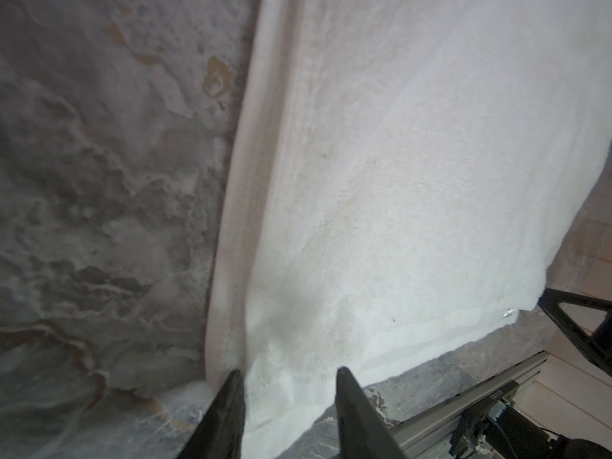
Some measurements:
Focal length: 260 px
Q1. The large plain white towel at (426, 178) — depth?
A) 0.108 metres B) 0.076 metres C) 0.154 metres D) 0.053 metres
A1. A

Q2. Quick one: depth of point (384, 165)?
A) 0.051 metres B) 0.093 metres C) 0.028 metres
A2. B

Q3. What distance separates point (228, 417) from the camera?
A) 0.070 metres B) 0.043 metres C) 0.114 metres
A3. A

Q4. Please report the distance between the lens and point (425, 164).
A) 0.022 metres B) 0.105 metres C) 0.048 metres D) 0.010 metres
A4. B

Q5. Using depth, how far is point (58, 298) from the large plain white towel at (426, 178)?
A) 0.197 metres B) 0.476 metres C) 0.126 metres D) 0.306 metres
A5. C

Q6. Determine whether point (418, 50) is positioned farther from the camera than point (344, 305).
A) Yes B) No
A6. B

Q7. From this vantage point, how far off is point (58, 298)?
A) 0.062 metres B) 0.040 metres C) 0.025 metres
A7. A

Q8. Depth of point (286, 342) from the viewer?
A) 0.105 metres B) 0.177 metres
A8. A

